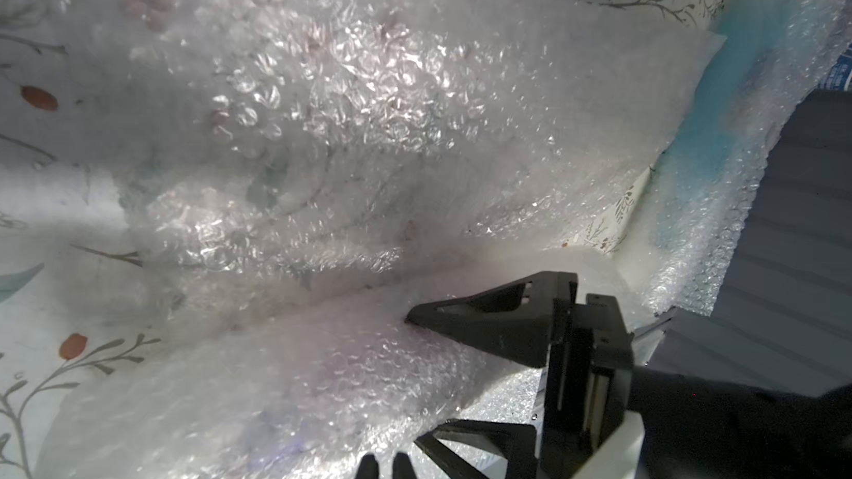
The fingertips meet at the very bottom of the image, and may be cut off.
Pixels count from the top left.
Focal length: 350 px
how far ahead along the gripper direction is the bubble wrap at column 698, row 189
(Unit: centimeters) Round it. About 26 centimeters along the axis.
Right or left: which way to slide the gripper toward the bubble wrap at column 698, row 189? Easy: right.
